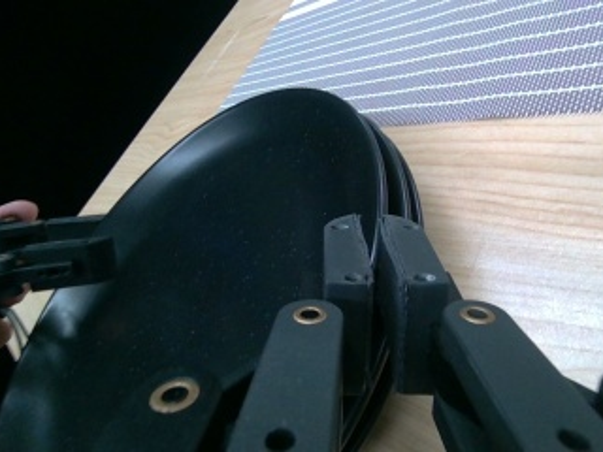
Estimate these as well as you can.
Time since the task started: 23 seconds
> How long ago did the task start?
23 seconds ago
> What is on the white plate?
The plate in view is black, not white, and it's empty.
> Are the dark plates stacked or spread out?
Stacked together
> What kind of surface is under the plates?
A light wooden tabletop
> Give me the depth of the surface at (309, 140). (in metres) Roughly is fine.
0.19m
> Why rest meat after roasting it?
To keep it juicy
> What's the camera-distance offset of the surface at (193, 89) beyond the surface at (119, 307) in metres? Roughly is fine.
0.23m
